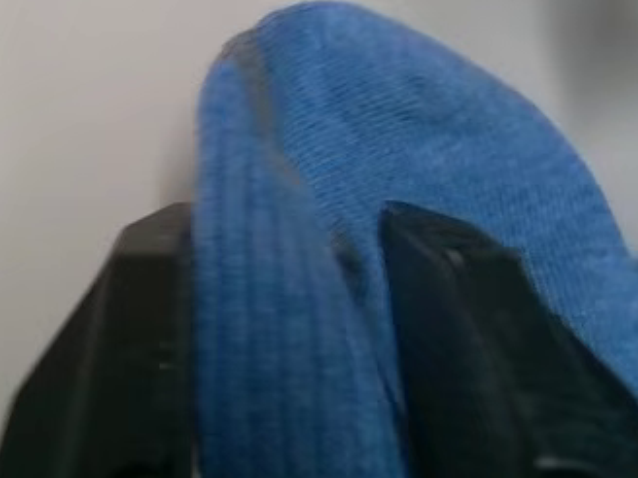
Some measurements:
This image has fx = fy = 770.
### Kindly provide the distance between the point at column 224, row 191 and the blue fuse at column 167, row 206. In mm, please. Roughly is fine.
I don't see the blue fuse anywhere in the frame.

### At which pixel can you see the light blue sock, and how far away, in mm?
column 426, row 125, 114mm

### Please verify whether the lens is less than 31mm from the point at column 353, row 383.
No

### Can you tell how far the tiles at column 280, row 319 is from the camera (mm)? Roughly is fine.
I'd need a view that shows the tiles, and this one doesn't.

### I want to know how far the point at column 174, row 358 is from the camera. In mm, please. Roughly is fine.
About 63mm

